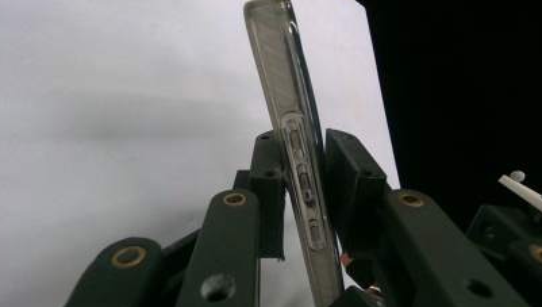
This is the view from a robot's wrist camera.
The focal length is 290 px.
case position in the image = (288, 91)
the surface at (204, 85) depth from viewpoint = 20.2 cm
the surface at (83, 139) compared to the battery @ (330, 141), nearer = battery not visible
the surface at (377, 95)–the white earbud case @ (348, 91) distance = white earbud case not visible
